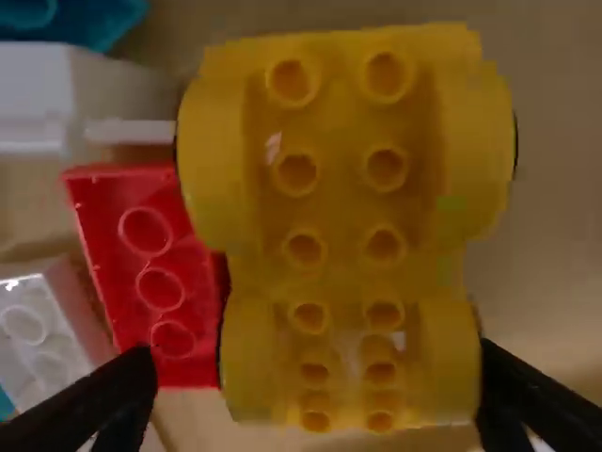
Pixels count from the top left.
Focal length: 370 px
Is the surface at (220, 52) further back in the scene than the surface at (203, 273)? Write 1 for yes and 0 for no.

0

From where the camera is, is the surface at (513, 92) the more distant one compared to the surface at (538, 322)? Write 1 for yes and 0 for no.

0

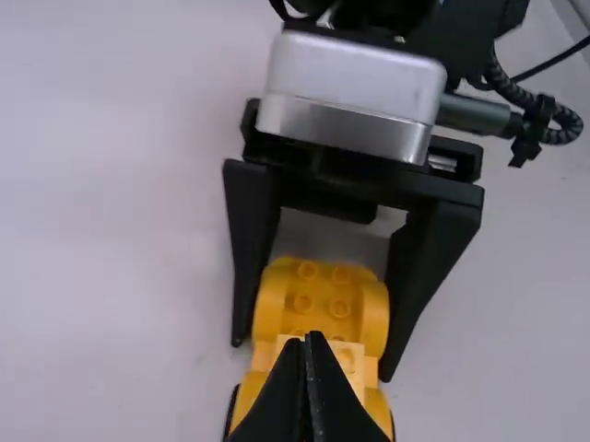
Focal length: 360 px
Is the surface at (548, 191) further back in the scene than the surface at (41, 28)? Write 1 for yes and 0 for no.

0

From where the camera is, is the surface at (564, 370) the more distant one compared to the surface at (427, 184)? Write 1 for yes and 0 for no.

1

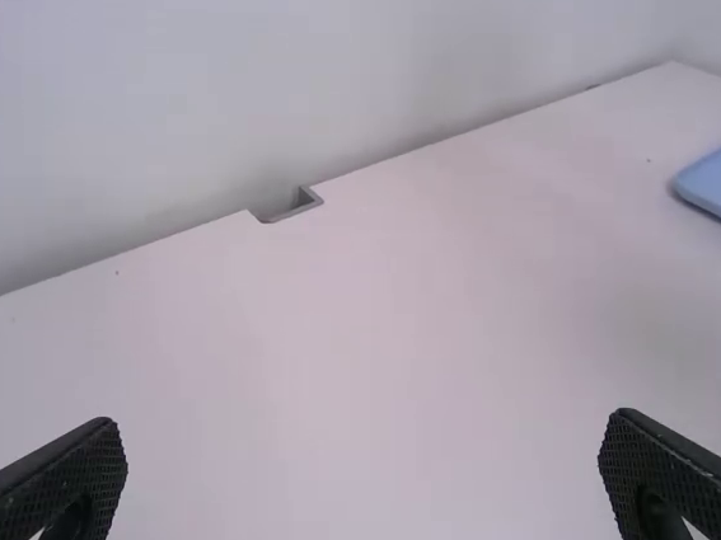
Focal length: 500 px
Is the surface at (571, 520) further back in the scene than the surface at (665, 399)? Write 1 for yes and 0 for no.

0

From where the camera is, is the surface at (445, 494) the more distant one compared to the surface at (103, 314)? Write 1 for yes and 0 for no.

0

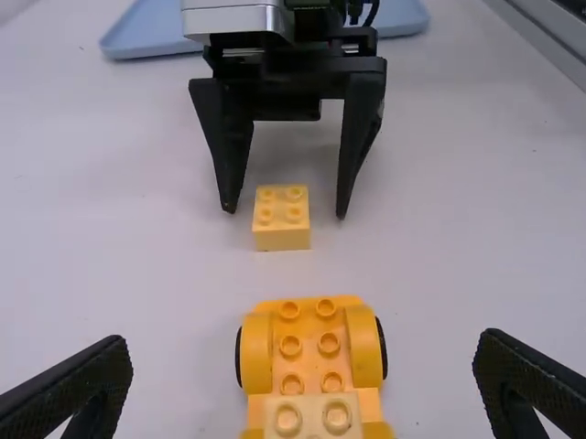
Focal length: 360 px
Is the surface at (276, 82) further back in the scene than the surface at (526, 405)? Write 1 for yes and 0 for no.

1

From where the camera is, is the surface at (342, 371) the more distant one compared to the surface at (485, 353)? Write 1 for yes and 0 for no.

1

